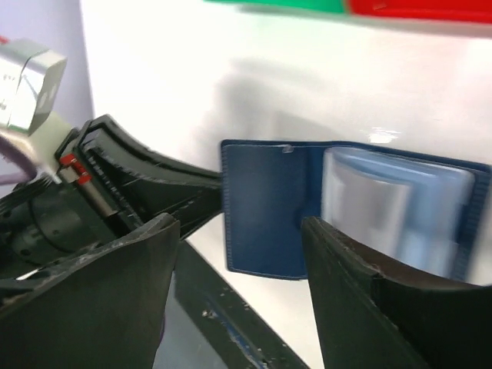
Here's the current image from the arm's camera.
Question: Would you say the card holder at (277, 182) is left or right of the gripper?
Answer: Right.

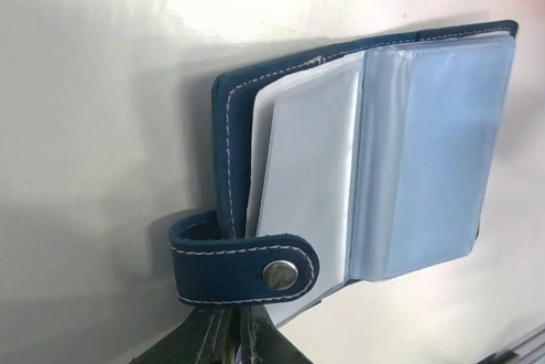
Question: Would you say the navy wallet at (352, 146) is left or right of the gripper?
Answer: Right.

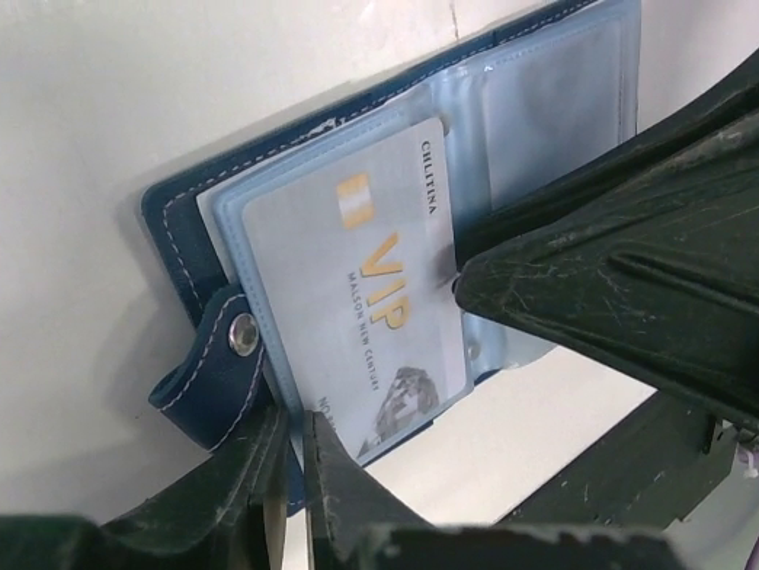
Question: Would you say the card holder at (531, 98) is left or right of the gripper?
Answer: Right.

